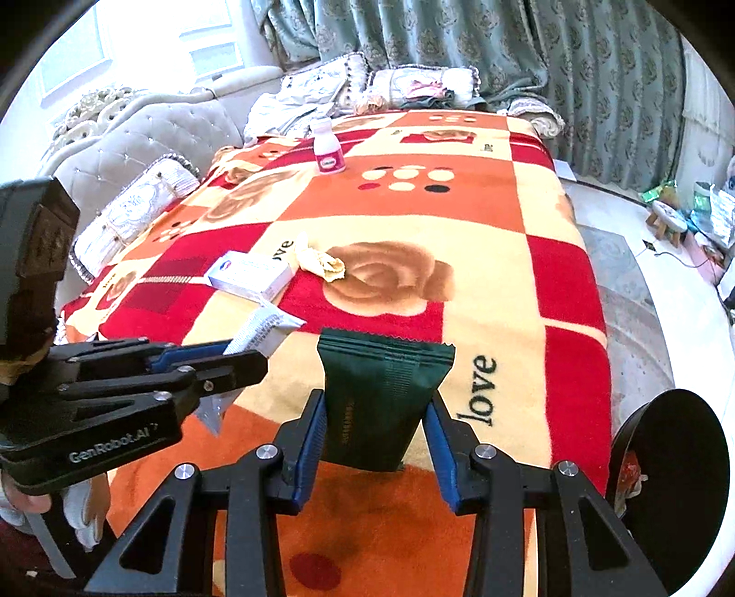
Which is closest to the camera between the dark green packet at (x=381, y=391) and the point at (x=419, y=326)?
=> The dark green packet at (x=381, y=391).
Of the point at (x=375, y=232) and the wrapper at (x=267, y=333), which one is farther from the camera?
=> The point at (x=375, y=232).
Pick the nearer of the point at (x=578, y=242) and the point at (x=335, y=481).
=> The point at (x=335, y=481).
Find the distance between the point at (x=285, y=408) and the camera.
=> 19.4 cm.
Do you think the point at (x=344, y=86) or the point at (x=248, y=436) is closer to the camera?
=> The point at (x=248, y=436).
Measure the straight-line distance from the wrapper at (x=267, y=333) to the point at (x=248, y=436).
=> 9.2 cm.
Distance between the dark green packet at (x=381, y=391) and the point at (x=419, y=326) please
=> 12.2 cm.
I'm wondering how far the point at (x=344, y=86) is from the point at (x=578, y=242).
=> 178.2 cm.
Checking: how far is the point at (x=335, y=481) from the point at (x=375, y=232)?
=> 25.5 cm.
